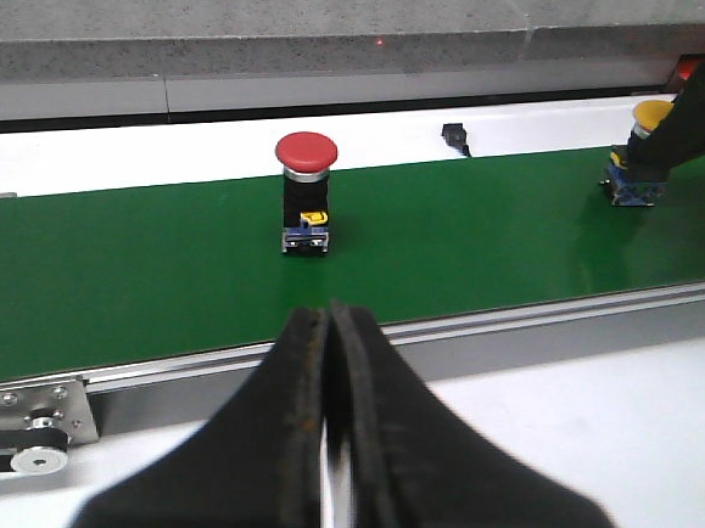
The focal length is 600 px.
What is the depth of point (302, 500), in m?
0.060
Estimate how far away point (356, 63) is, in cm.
60.3
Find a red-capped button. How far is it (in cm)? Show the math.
Position in the image: (307, 152)
Edges: (275, 152), (336, 152)
Span in the image = 336 - 275 = 61 px
Physical span ≈ 3.5 cm
Distance from the camera = focal length × physical span / span in the image = 600 × 3.5 / 61 = 34.4 cm
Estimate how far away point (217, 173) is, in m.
0.560
